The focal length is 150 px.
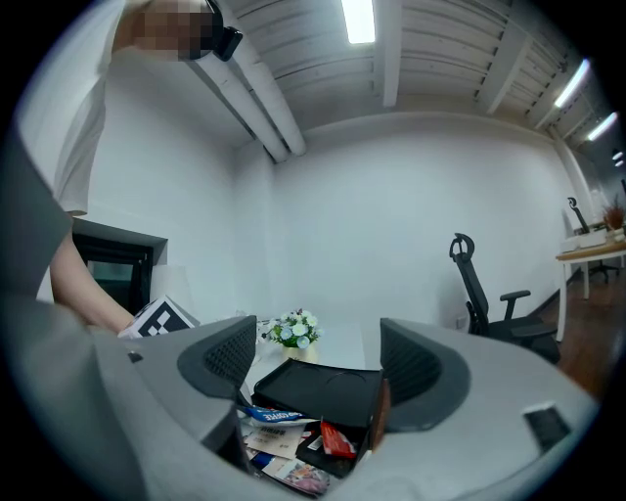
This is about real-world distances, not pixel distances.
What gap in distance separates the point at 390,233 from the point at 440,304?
72.9 cm

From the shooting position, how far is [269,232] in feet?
4.11

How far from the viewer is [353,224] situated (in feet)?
4.03

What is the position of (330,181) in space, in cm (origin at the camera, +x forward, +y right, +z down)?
(133.6, 14.1, -64.1)

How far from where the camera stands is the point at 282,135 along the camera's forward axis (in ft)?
4.06

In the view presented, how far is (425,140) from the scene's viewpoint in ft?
3.58

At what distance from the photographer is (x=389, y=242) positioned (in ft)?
3.69

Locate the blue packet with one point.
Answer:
(271, 416)

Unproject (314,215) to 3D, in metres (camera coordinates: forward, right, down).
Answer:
(1.342, -0.009, -0.302)

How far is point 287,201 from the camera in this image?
1.45 metres

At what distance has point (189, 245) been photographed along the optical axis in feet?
2.81

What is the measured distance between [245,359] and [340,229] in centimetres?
123.6

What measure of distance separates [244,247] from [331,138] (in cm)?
144.9

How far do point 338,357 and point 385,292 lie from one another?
32.17 inches

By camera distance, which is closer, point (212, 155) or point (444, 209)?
point (444, 209)

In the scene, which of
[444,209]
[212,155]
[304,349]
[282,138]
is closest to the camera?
[304,349]

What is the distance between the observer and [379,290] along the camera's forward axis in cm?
110.5

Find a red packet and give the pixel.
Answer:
(334,440)

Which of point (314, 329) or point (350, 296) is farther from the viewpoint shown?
point (350, 296)
